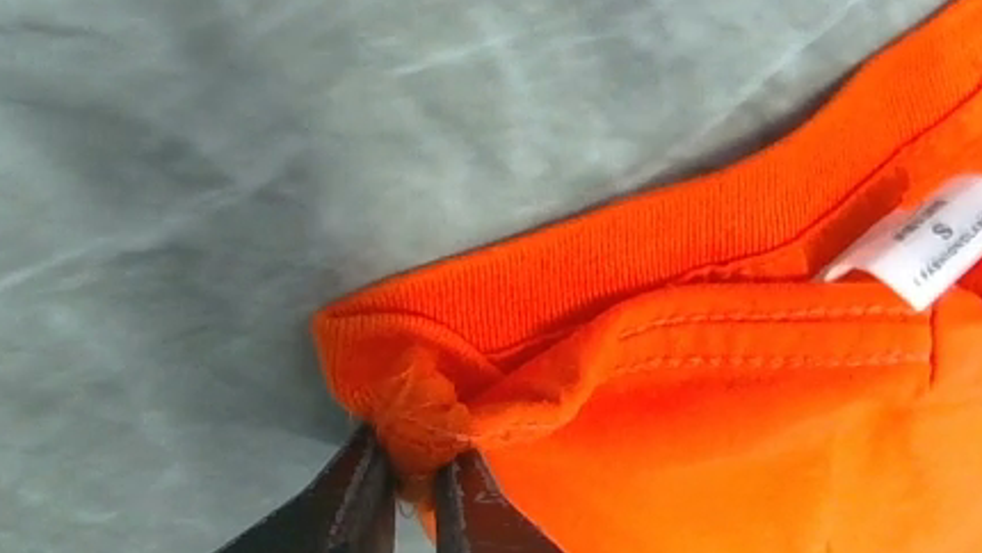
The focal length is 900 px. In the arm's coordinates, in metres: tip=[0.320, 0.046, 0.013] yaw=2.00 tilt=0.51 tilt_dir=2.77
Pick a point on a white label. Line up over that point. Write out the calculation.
White label: pixel (919, 250)
Spot straight below the gripper: (415, 441)
Offset right in the image ≈ 0.079 m
Offset up in the image ≈ 0.031 m
Image right, in the arm's axes = (cos(yaw), sin(yaw)) = (cos(2.00), sin(2.00)) = (-0.416, 0.909)
Image up, in the arm's axes = (-sin(yaw), cos(yaw)) = (-0.909, -0.416)
Move = offset right × image right + offset up × image up = 0.079 × (-0.416, 0.909) + 0.031 × (-0.909, -0.416) = (-0.061, 0.059) m
Target = tip + move = (0.320, 0.046) + (-0.061, 0.059) = (0.259, 0.105) m
Length of the move = √((-0.061)² + 0.059²) = 0.085 m
Lined up before moving (within 0.02 m)? 0.085 ≥ 0.02, so no
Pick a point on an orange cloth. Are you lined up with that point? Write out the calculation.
Orange cloth: pixel (736, 433)
Spot straight below the gripper: (415, 441)
Offset right in the image ≈ 0.054 m
Offset up in the image ≈ -0.002 m
Image right, in the arm's axes = (cos(yaw), sin(yaw)) = (cos(2.00), sin(2.00)) = (-0.416, 0.909)
Image up, in the arm's axes = (-sin(yaw), cos(yaw)) = (-0.909, -0.416)
Move = offset right × image right + offset up × image up = 0.054 × (-0.416, 0.909) + (-0.002) × (-0.909, -0.416) = (-0.021, 0.050) m
Target = tip + move = (0.320, 0.046) + (-0.021, 0.050) = (0.299, 0.096) m
Length of the move = √((-0.021)² + 0.050²) = 0.054 m
Lined up (within 0.02 m)? 0.054 ≥ 0.02, so no
